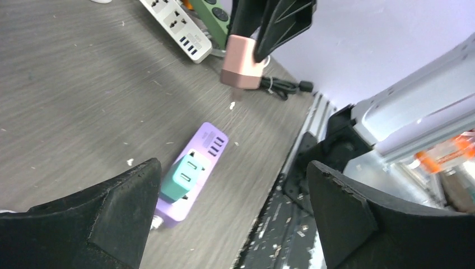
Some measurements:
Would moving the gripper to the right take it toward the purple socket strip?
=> No
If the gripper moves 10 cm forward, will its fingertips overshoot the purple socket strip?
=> No
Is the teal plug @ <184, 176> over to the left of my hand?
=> Yes
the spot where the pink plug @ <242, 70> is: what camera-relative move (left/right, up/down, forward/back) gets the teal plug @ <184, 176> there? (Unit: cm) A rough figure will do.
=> 6 cm to the right, 10 cm up and 4 cm back
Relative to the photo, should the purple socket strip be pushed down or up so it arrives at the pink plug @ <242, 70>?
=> Up
